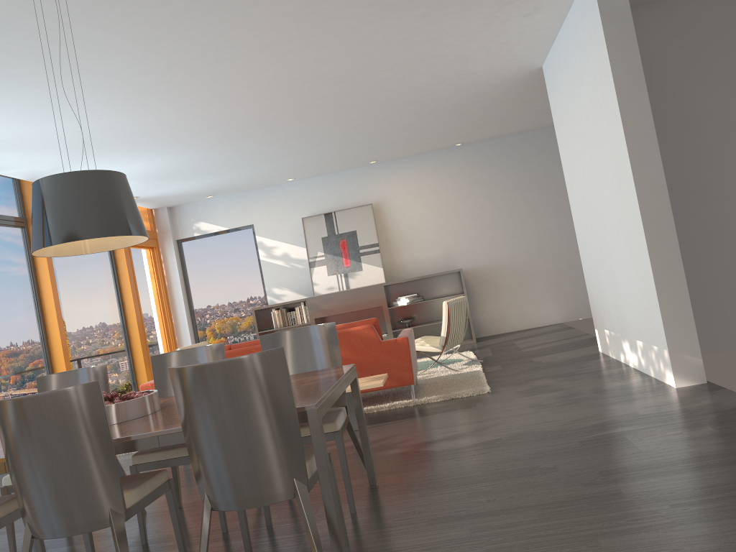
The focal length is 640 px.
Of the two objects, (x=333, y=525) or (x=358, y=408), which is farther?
(x=358, y=408)

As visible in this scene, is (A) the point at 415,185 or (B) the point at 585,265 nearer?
(B) the point at 585,265

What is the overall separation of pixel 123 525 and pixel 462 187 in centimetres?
867

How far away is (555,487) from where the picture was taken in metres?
3.11

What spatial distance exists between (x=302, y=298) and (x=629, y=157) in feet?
22.8

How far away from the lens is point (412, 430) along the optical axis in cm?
486

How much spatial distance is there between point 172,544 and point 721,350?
4.74 metres

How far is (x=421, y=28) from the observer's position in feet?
17.2

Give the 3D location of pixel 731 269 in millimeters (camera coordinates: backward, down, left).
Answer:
(-5565, -11, -3172)

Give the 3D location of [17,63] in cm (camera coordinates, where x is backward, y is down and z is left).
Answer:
(-450, -146, 247)

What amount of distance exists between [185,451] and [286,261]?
7.49 metres

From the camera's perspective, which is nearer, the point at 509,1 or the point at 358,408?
the point at 358,408

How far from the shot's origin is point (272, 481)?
7.94 feet

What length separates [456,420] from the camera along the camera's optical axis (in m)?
4.90

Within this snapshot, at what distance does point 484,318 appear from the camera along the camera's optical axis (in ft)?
34.2

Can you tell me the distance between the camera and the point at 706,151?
220 inches

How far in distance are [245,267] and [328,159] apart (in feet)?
8.52

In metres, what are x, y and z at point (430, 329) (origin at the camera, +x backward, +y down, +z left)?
(-10.38, 0.96, -1.01)

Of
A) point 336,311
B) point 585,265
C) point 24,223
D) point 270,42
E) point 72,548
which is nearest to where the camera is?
point 72,548

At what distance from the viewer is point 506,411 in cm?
490

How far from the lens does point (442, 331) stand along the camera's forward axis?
23.2 ft

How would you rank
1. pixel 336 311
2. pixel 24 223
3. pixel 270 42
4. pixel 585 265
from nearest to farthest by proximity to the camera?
pixel 270 42 < pixel 585 265 < pixel 24 223 < pixel 336 311

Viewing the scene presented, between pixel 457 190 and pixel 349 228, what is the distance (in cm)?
189
